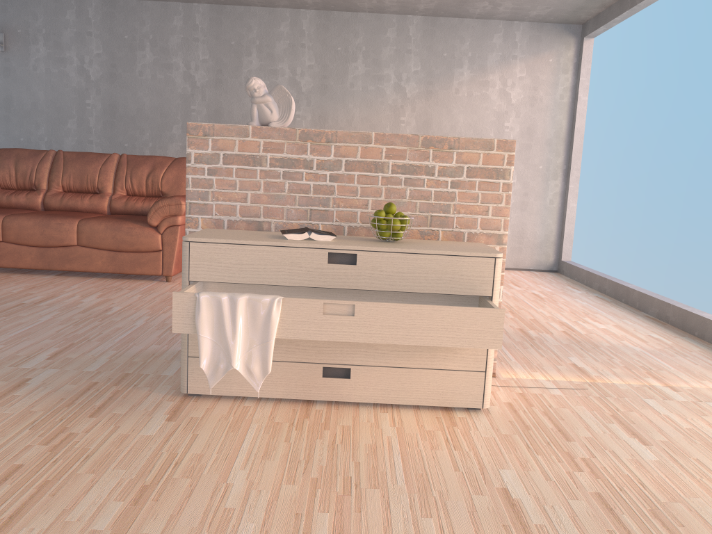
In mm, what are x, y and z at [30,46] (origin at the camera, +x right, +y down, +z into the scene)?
(-3221, -2176, 6096)

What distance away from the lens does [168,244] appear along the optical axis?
462 centimetres

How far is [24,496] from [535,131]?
224 inches

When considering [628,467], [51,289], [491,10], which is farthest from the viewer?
[491,10]

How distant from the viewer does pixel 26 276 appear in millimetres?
4622

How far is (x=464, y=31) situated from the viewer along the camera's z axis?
6.08 m

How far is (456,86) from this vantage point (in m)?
6.16

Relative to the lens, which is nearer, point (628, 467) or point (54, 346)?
point (628, 467)

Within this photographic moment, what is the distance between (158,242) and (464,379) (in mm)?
3024

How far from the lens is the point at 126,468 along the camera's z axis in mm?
1764

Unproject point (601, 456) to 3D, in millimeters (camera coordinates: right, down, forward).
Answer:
(804, 620, 2017)

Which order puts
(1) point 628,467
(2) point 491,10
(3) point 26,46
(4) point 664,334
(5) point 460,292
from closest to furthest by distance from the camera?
(1) point 628,467 → (5) point 460,292 → (4) point 664,334 → (2) point 491,10 → (3) point 26,46

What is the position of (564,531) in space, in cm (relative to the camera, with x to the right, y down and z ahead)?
(53, 67, 156)

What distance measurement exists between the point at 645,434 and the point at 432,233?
3.72ft

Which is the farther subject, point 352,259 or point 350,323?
point 352,259

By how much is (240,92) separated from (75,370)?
13.8 ft

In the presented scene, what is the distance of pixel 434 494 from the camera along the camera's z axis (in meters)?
1.72

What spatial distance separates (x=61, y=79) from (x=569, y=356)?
18.1 feet

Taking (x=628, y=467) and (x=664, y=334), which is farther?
(x=664, y=334)

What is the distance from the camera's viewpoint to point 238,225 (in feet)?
8.84

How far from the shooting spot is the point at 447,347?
2304 mm

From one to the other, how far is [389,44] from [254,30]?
134cm

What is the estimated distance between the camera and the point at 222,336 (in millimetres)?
2064
